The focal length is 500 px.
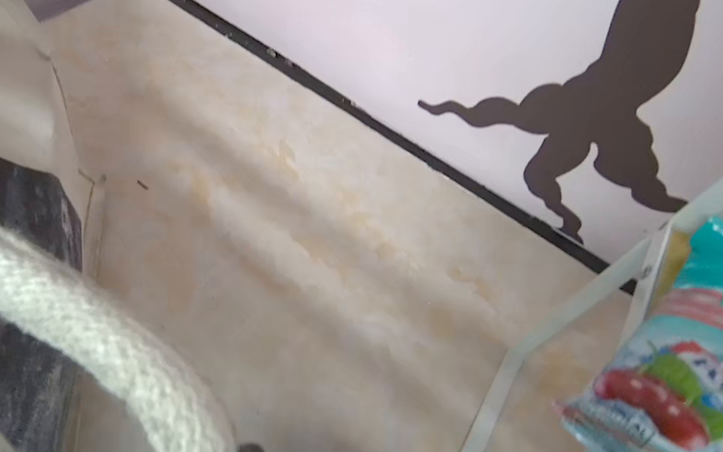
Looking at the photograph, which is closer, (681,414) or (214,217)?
(681,414)

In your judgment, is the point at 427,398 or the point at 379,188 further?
the point at 379,188

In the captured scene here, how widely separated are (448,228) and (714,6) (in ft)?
0.77

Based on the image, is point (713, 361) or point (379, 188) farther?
point (379, 188)

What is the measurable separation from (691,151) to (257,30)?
437 millimetres

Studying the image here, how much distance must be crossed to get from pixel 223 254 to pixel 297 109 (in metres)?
0.20

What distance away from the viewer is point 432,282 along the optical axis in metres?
0.47

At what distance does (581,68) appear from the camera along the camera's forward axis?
1.600ft

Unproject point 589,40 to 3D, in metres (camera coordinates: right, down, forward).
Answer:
(0.177, -0.144, 0.471)

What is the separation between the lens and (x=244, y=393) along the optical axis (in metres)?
0.36

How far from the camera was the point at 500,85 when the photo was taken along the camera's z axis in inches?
20.67

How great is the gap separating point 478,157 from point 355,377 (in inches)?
10.63

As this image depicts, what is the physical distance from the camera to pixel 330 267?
17.63 inches

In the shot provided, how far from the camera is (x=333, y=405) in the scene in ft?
1.25

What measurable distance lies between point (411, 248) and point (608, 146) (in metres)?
0.19

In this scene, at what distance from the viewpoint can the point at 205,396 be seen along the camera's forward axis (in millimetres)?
81

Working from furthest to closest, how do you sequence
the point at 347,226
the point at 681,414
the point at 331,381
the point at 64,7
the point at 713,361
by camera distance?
the point at 64,7 > the point at 347,226 > the point at 331,381 > the point at 713,361 > the point at 681,414

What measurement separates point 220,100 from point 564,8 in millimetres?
319

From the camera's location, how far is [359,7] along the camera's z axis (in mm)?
540

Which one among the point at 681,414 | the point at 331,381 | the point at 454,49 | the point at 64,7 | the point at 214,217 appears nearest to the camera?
the point at 681,414

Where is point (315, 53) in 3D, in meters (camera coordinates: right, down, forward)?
(-0.056, -0.191, 0.595)

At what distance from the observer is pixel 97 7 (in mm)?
562

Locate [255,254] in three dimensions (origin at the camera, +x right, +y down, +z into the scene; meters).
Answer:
(-0.093, 0.023, 0.431)
